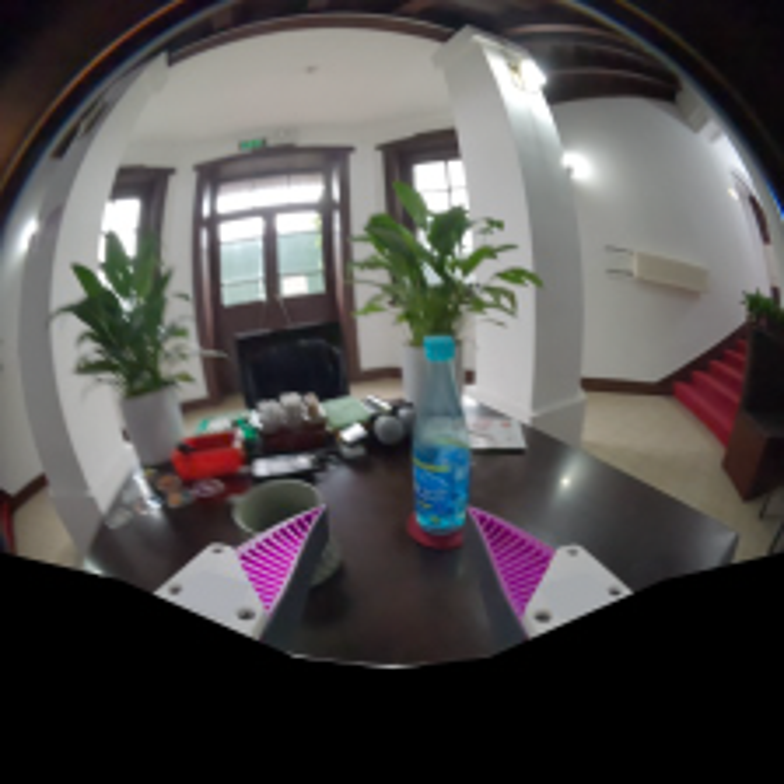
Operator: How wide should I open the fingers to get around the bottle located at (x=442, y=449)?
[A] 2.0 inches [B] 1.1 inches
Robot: A
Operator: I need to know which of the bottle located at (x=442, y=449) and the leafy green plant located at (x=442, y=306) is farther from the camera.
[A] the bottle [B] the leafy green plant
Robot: B
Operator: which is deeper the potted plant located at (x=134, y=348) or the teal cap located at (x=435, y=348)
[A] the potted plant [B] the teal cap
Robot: A
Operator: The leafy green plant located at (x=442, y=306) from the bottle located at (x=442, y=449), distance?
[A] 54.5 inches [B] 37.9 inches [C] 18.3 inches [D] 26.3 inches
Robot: C
